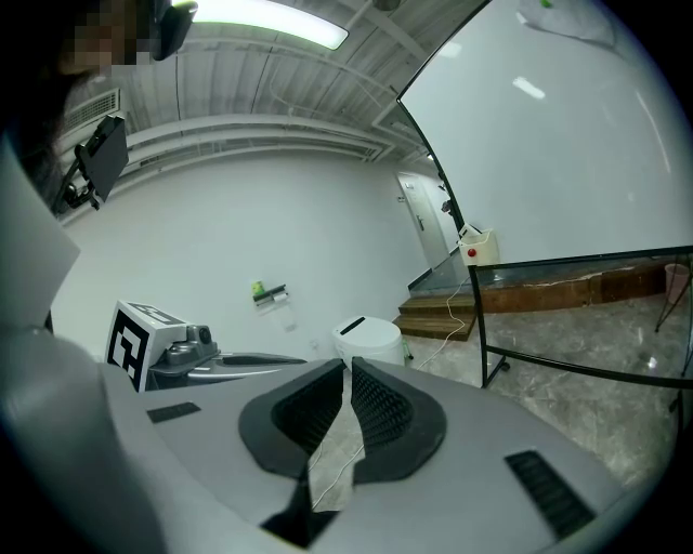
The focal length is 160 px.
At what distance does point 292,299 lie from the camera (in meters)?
1.45

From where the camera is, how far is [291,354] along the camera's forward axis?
1.36 m

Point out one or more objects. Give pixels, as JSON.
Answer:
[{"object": "large whiteboard", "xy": [562, 152]}]

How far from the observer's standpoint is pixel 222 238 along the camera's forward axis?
1.17 m

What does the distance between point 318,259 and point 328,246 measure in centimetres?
19.6

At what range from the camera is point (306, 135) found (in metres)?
1.45

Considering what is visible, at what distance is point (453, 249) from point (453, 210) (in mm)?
3921

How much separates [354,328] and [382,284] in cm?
88.4

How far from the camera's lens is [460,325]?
1.39m

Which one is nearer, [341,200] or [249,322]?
[249,322]

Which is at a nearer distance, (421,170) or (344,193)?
(344,193)

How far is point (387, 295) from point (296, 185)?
174.0 centimetres

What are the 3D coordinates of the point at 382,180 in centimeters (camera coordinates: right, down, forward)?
(58.9, -166.1, 252.6)

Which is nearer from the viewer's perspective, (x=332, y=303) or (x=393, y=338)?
(x=393, y=338)

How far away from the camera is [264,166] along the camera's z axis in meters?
1.44

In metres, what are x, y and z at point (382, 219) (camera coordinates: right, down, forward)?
(0.514, -0.868, 2.332)

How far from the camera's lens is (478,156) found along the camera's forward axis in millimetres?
413

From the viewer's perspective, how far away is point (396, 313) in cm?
220.1
